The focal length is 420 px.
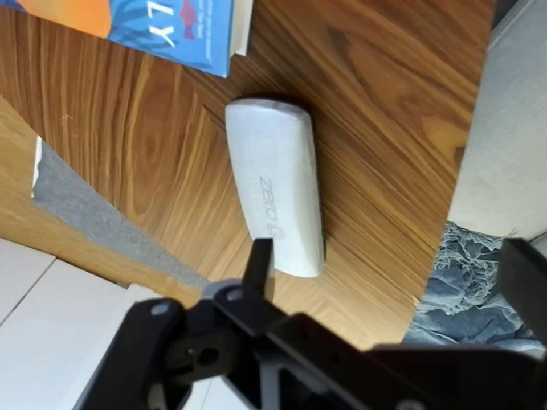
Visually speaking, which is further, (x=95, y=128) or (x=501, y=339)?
(x=501, y=339)

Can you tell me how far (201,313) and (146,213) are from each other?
0.306 meters

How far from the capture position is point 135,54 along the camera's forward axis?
0.293 m

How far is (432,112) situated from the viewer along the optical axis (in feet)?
0.839

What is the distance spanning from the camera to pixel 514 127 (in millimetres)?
556

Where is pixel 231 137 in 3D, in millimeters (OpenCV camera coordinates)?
(-28, -45, 284)

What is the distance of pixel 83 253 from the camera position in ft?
6.947

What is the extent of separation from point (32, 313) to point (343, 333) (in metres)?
1.997

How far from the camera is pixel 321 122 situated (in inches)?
11.19

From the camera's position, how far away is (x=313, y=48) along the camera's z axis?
0.252m

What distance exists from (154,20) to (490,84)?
49.5 cm

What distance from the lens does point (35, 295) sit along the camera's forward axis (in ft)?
6.778

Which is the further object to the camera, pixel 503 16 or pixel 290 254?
pixel 503 16

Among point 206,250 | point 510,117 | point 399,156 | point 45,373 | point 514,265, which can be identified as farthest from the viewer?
point 45,373

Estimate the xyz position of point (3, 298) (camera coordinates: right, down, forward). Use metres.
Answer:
(-1.228, 0.427, 2.019)

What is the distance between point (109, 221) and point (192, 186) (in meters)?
0.838

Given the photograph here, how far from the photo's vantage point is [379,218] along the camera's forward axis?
326 mm

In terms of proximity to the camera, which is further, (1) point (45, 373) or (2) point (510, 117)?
(1) point (45, 373)

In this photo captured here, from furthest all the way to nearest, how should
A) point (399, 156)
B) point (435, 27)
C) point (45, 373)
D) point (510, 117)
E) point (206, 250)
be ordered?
point (45, 373) → point (510, 117) → point (206, 250) → point (399, 156) → point (435, 27)

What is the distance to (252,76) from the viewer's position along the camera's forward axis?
0.277 m

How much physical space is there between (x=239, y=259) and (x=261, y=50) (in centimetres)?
21.3

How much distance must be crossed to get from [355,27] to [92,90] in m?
0.202

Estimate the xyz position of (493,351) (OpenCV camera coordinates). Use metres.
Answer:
(0.050, 0.033, 0.091)
